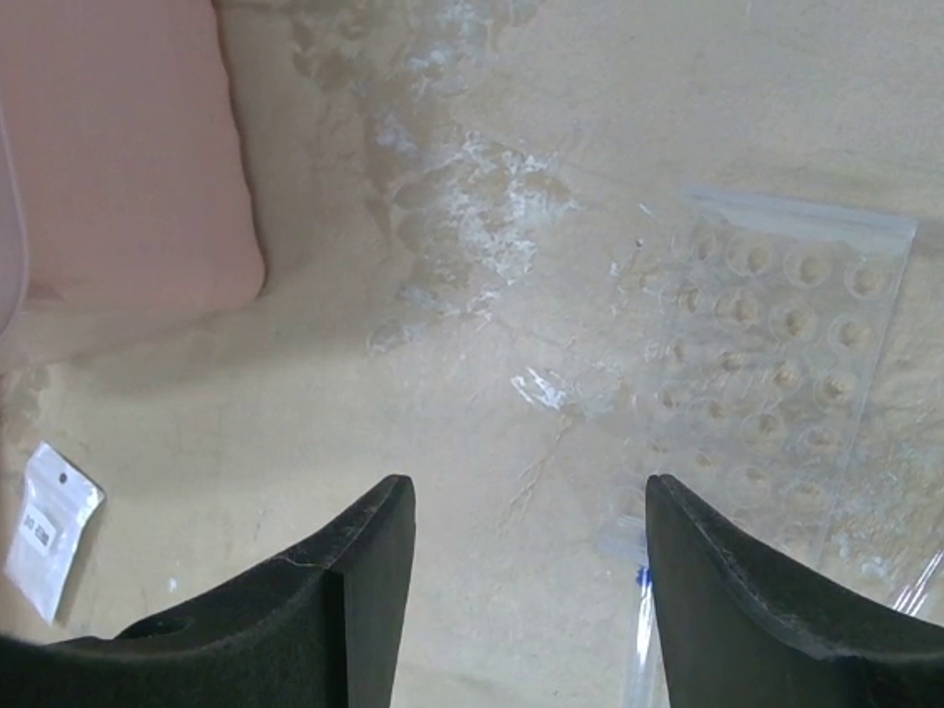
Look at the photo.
Does the pink bin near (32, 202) lie closer than 40 centimeters to the tips of the claw?
Answer:
Yes.
